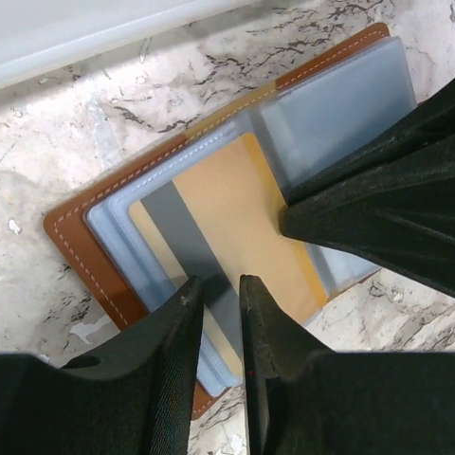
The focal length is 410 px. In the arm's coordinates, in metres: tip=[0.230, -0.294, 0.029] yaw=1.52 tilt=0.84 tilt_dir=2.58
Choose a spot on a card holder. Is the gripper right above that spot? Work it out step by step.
Card holder: pixel (78, 248)
Where the gripper would land: (211, 278)
Gap right in the image ≈ -0.046 m
Gap up in the image ≈ 0.015 m
Image right, in the arm's axes = (cos(yaw), sin(yaw)) = (cos(1.52), sin(1.52)) = (0.051, 0.999)
Image up, in the arm's axes = (-sin(yaw), cos(yaw)) = (-0.999, 0.051)
Move = gap right × image right + gap up × image up = -0.046 × (0.051, 0.999) + 0.015 × (-0.999, 0.051) = (-0.017, -0.045) m
Target = tip + move = (0.230, -0.294) + (-0.017, -0.045) = (0.213, -0.339) m
Distance to move = √((-0.017)² + (-0.045)²) = 0.048 m
Lined up (within 0.02 m)? 0.048 ≥ 0.02, so no
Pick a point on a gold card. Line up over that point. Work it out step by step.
Gold card: pixel (239, 213)
Where the gripper would land: (211, 278)
Gap right in the image ≈ 0.012 m
Gap up in the image ≈ 0.025 m
Image right, in the arm's axes = (cos(yaw), sin(yaw)) = (cos(1.52), sin(1.52)) = (0.051, 0.999)
Image up, in the arm's axes = (-sin(yaw), cos(yaw)) = (-0.999, 0.051)
Move = gap right × image right + gap up × image up = 0.012 × (0.051, 0.999) + 0.025 × (-0.999, 0.051) = (-0.024, 0.013) m
Target = tip + move = (0.230, -0.294) + (-0.024, 0.013) = (0.206, -0.281) m
Distance to move = √((-0.024)² + 0.013²) = 0.027 m
Lined up already (within 0.02 m)? 0.027 ≥ 0.02, so no
